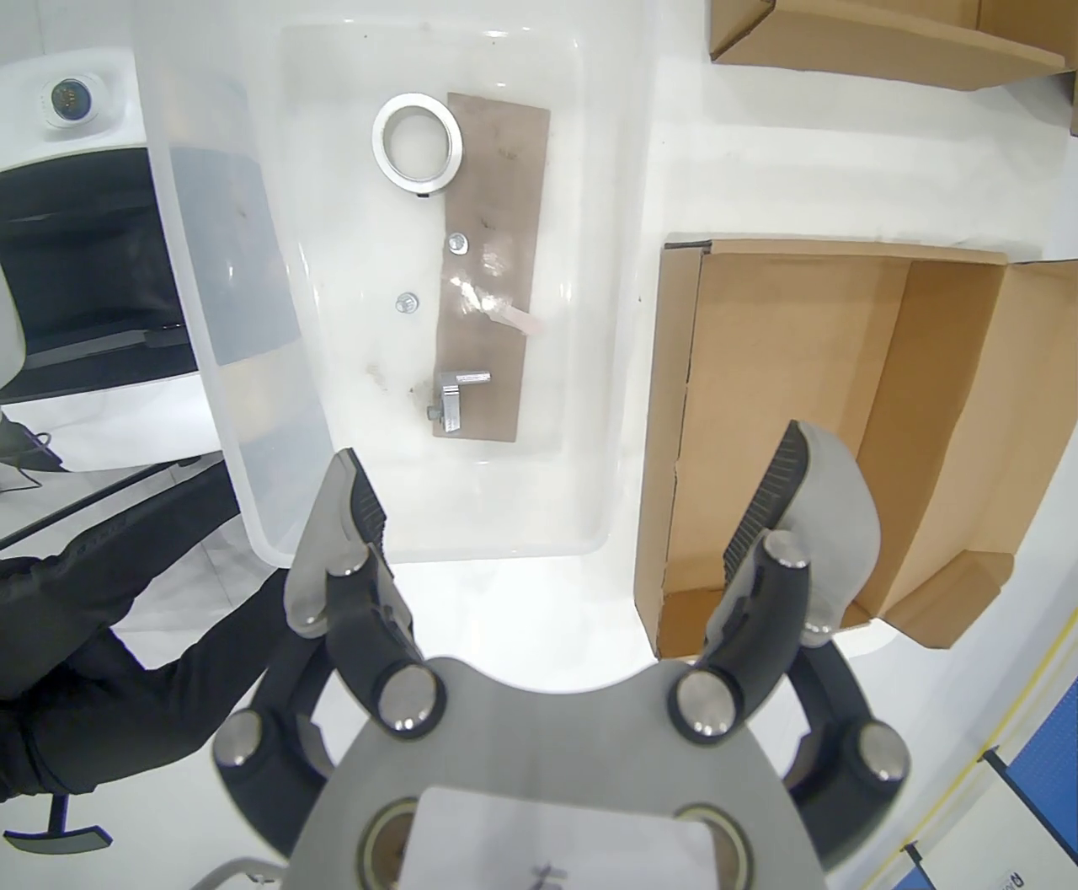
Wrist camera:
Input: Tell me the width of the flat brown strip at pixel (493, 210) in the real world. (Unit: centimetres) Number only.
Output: 5.9
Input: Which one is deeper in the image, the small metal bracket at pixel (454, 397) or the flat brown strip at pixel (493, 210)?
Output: small metal bracket
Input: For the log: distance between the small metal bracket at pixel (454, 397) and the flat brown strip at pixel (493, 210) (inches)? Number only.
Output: 4.9
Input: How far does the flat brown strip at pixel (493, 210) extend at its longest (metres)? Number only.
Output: 0.215
